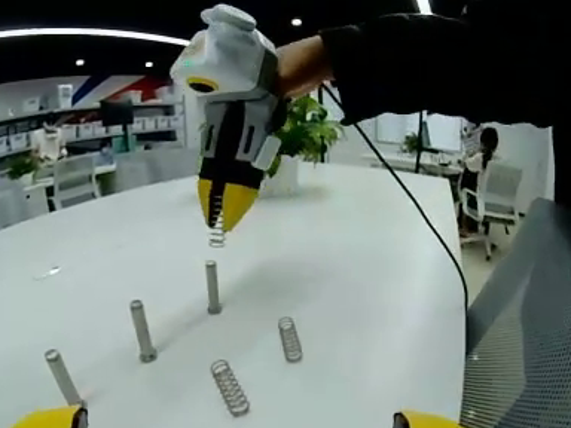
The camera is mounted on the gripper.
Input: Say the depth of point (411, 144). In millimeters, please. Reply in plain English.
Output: Point (411, 144) appears at a camera distance of 3834 millimeters.
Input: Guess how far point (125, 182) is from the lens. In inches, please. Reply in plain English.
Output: The distance from the camera to point (125, 182) is 100.0 inches.
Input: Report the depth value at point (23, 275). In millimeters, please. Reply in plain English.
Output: In camera coordinates, point (23, 275) has a depth of 400 millimeters.
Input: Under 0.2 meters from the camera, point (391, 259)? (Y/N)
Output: N
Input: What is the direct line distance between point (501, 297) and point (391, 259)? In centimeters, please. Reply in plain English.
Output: The actual distance between point (501, 297) and point (391, 259) is close to 21.1 centimeters.
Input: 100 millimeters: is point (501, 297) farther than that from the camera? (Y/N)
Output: Y
